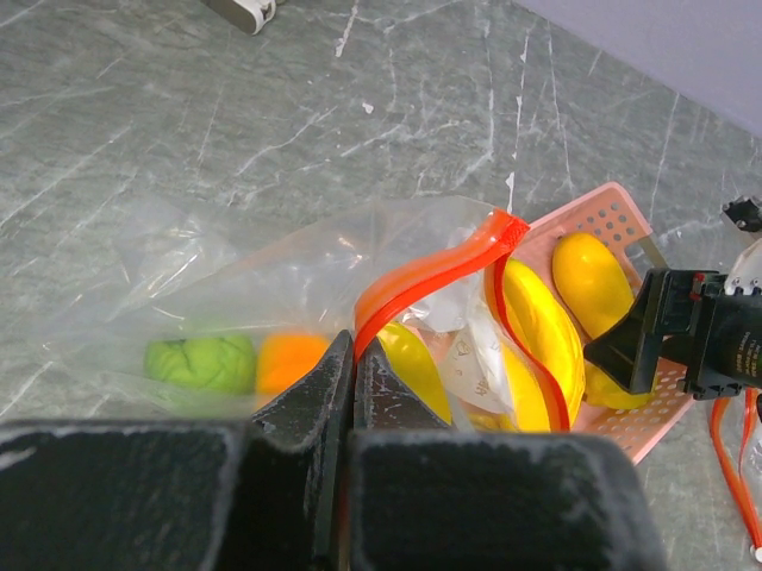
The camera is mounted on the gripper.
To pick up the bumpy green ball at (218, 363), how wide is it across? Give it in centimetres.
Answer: 3.5 cm
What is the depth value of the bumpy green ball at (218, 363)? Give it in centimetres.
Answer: 32.8 cm
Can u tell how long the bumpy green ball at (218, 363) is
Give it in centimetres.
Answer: 8.2 cm
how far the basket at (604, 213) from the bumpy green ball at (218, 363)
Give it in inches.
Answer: 16.2 in
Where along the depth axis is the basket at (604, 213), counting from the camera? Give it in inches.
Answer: 19.4 in
